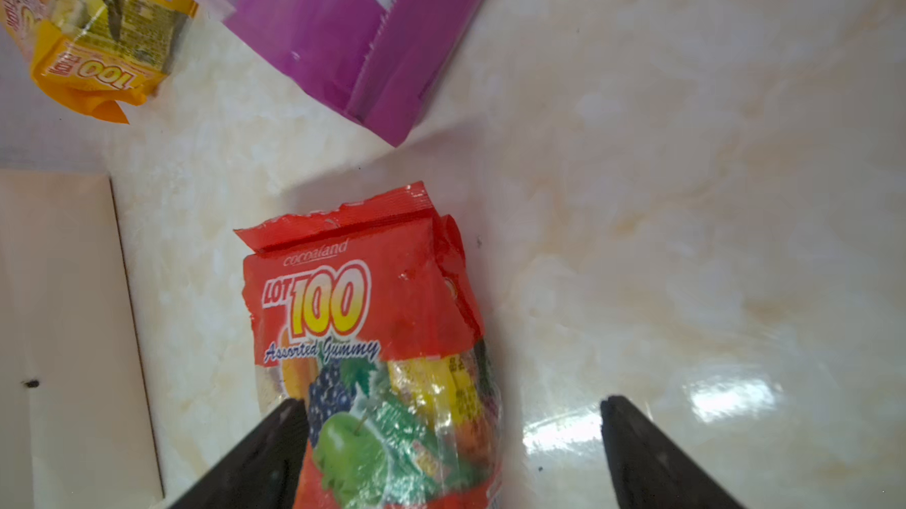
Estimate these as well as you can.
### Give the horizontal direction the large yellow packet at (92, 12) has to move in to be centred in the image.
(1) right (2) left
1

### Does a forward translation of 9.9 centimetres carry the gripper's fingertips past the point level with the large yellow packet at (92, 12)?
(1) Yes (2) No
2

